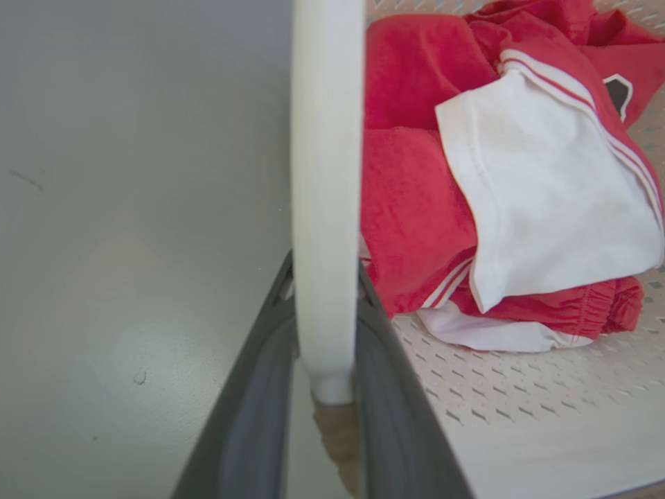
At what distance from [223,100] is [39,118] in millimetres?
118

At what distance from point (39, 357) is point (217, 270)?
0.438ft

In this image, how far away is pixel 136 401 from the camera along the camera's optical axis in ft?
0.75

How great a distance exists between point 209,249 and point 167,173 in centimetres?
6.2

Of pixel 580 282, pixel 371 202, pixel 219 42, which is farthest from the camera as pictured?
pixel 219 42

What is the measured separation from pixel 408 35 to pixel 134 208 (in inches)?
7.87

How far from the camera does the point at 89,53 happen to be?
0.20 m

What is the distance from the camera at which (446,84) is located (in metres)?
0.14

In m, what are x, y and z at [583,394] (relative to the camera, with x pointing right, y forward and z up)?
(0.126, 0.173, -0.073)

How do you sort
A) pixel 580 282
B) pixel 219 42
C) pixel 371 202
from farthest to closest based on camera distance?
pixel 219 42, pixel 580 282, pixel 371 202

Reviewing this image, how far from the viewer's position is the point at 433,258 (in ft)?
0.49

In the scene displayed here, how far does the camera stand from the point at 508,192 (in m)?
0.15

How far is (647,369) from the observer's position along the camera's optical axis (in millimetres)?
184

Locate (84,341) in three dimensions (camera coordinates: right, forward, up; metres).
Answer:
(-0.174, 0.223, -0.065)

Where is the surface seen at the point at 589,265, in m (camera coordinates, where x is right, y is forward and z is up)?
(0.129, 0.173, -0.008)

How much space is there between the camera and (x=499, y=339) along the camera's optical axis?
0.19m

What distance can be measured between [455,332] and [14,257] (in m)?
0.28

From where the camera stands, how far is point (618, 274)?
6.98 inches

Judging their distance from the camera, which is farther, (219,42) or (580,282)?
(219,42)

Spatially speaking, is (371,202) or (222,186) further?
(222,186)

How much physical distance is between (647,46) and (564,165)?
4.15 inches

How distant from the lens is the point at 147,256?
231mm

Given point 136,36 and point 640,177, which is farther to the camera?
point 136,36
